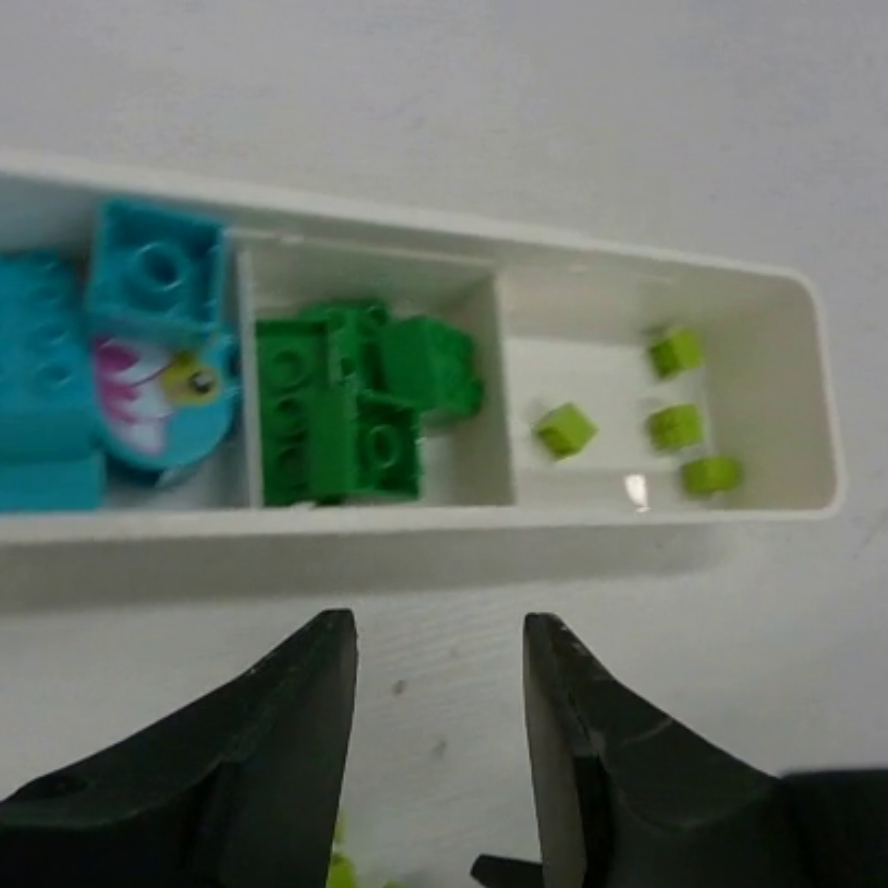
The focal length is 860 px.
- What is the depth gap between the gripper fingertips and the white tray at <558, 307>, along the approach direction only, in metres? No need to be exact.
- Around 0.19 m to go.
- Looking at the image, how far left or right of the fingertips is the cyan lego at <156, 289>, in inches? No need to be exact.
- For the cyan lego at <156, 289>: 3 in to the left.
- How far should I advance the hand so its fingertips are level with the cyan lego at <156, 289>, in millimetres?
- About 110 mm, forward only.
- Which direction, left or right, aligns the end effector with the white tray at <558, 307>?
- Right.
